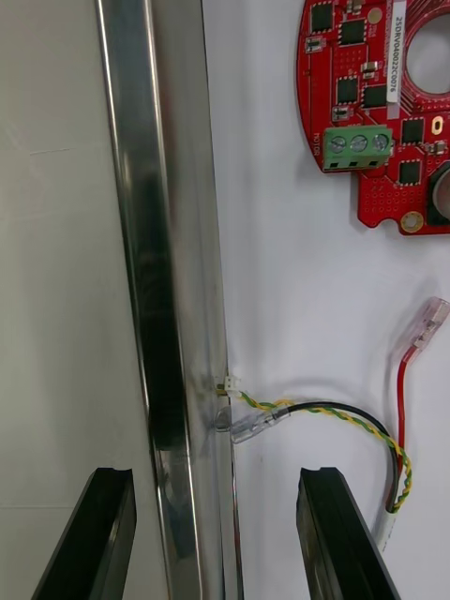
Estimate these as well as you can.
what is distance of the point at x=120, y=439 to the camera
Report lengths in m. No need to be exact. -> 0.14 metres
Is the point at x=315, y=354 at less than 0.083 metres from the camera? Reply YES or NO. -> NO
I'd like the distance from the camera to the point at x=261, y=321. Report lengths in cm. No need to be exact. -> 12 centimetres
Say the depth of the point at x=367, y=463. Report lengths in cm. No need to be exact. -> 14 centimetres
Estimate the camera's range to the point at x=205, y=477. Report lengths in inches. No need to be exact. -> 4 inches
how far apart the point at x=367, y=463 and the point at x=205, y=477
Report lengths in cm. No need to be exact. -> 6 centimetres
